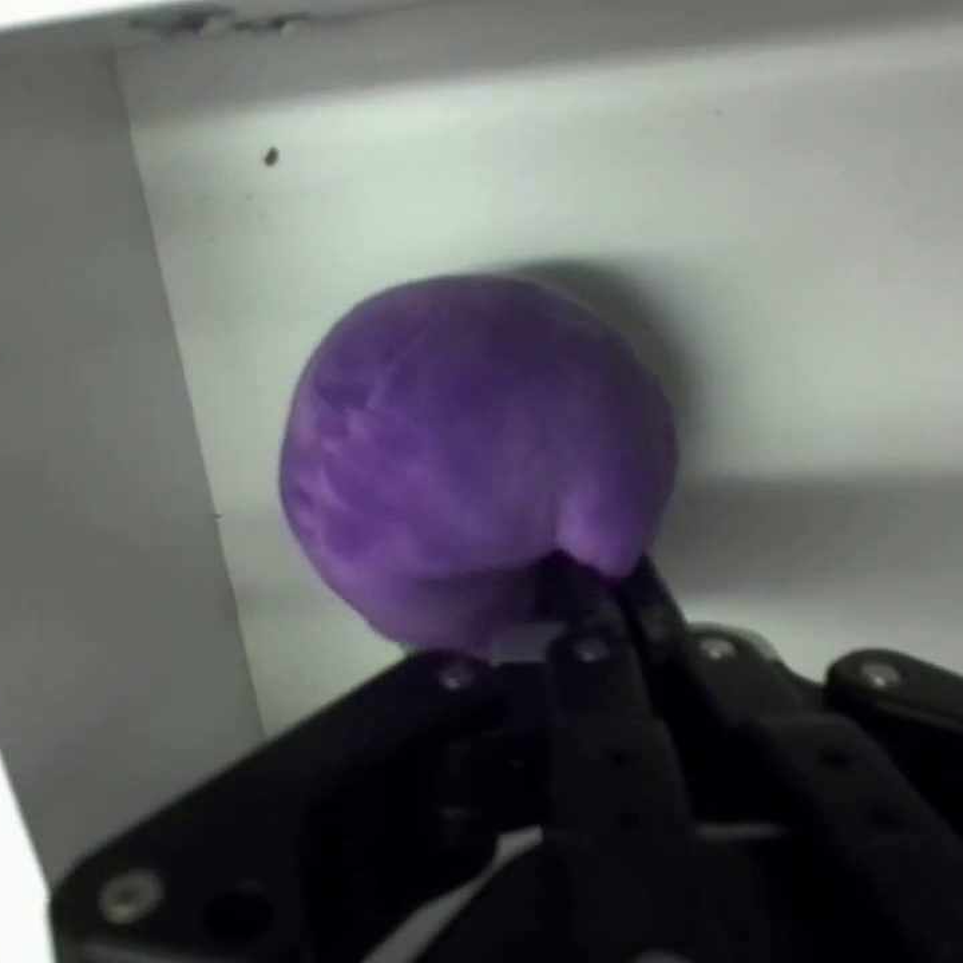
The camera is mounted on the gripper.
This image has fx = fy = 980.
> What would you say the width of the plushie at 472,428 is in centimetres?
That'd be about 6.2 centimeters.
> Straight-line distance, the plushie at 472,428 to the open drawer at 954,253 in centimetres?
approx 10.4 centimeters
